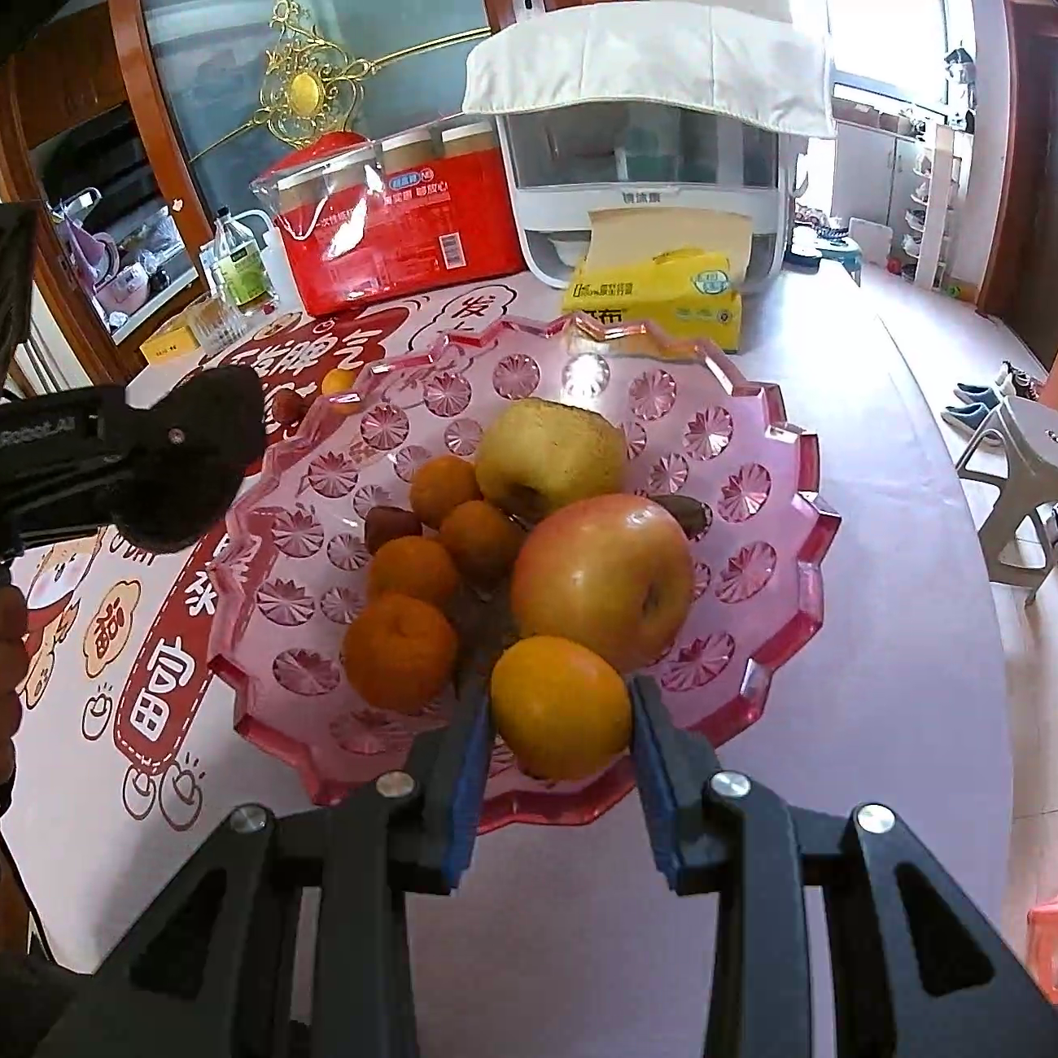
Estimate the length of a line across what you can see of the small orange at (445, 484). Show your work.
Physical size: about 3.8 cm
Edges: (412, 508), (472, 466)
Size in pixels = sqrt((472 - 412)^2 + (508 - 466)^2) = 73 px
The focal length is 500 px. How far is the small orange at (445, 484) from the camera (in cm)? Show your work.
Depth = focal length * physical size / size in pixels = 500 * 3.8 / 73 = 26.0 cm
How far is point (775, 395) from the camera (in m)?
0.20
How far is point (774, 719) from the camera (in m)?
0.19
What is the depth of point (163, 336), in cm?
59.0
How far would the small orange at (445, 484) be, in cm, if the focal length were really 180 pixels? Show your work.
Depth = focal length * physical size / size in pixels = 180 * 3.8 / 73 = 9.4 cm
